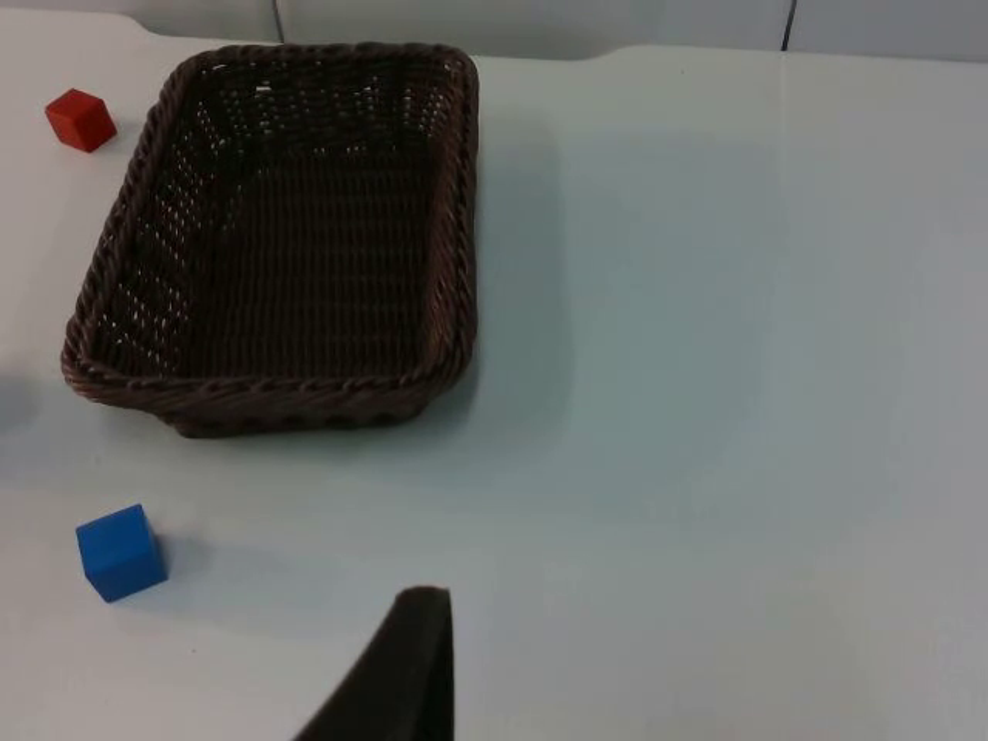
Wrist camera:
Is the basket's width under 10 cm? Return a boolean.
False
Does the red block surpass 2 cm in width? Return a boolean.
True
Out of the basket and the small blue cube, which is closer in?
The small blue cube
